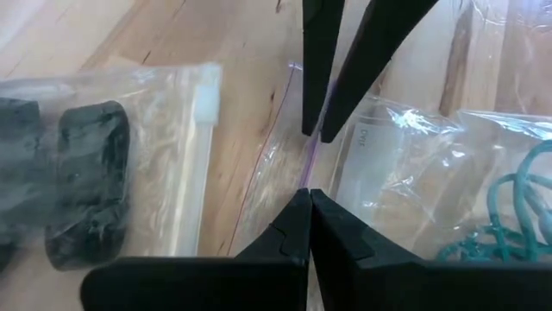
[request] Let me know the depth of pixel column 197, row 198. Answer in a sentence.
[reply] It's roughly 10.6 cm from the lens.
[request] I need to know: is pixel column 86, row 291 nearer the camera than pixel column 251, row 189 is? Write 1 for yes and 0 for no.
[reply] 1
[request] From the camera, how far is pixel column 530, row 143? Answer in a sentence.
[reply] I'd estimate 11.5 cm.
[request] How far is pixel column 251, row 189 located from pixel column 530, row 143? Answer in a sentence.
[reply] My estimate is 11.7 cm.
